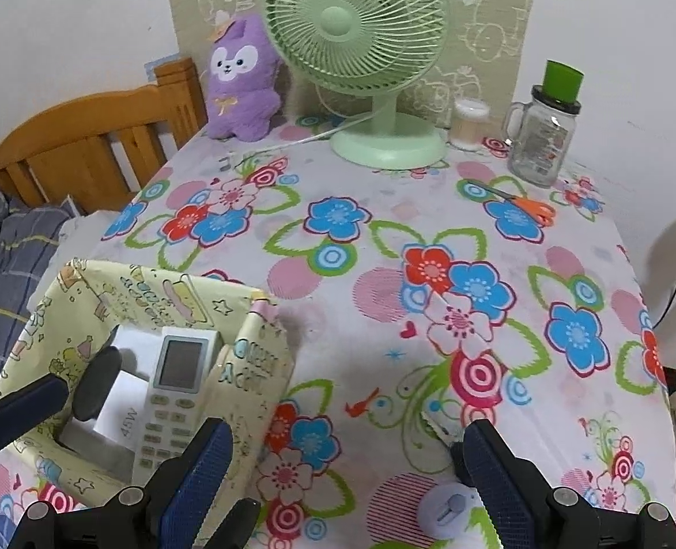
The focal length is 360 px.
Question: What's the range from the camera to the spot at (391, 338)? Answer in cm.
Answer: 29.3

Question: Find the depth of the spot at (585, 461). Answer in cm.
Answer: 20.6

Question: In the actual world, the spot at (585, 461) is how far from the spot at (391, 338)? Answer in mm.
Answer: 201

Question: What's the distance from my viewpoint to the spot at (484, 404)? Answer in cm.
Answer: 24.8

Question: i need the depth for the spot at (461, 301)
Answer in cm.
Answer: 31.6

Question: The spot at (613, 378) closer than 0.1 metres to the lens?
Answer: no

